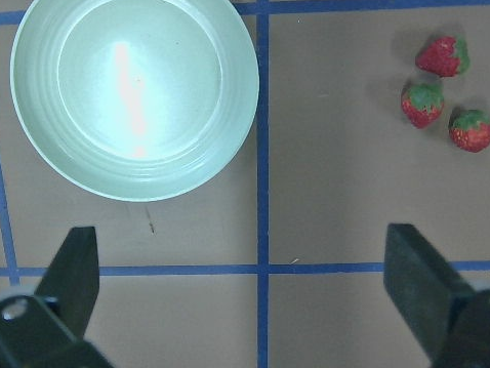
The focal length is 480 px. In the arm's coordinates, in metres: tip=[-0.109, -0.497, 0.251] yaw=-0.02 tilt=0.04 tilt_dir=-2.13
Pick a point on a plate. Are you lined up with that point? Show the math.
Plate: at (134, 75)
Where the gripper would land: (233, 98)
Offset right in the image ≈ -0.080 m
Offset up in the image ≈ 0.018 m
Image right, in the arm's axes = (cos(yaw), sin(yaw)) = (cos(-0.02), sin(-0.02)) = (1.000, -0.020)
Image up, in the arm's axes = (-sin(yaw), cos(yaw)) = (0.020, 1.000)
Move = offset right × image right + offset up × image up = -0.080 × (1.000, -0.020) + 0.018 × (0.020, 1.000) = (-0.080, 0.020) m
New position = tip + move = (-0.109, -0.497) + (-0.080, 0.020) = (-0.189, -0.477) m
Length of the move = √((-0.080)² + 0.020²) = 0.082 m
Lined up (within 0.02 m)? 0.082 ≥ 0.02, so no
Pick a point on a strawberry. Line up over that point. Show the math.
Strawberry: at (472, 131)
Where the gripper would land: (233, 98)
Offset right in the image ≈ 0.187 m
Offset up in the image ≈ -0.026 m
Image right, in the arm's axes = (cos(yaw), sin(yaw)) = (cos(-0.02), sin(-0.02)) = (1.000, -0.020)
Image up, in the arm's axes = (-sin(yaw), cos(yaw)) = (0.020, 1.000)
Move = offset right × image right + offset up × image up = 0.187 × (1.000, -0.020) + (-0.026) × (0.020, 1.000) = (0.186, -0.030) m
New position = tip + move = (-0.109, -0.497) + (0.186, -0.030) = (0.077, -0.527) m
Length of the move = √(0.186² + (-0.030)²) = 0.188 m
Lined up already (within 0.02 m)? 0.188 ≥ 0.02, so no
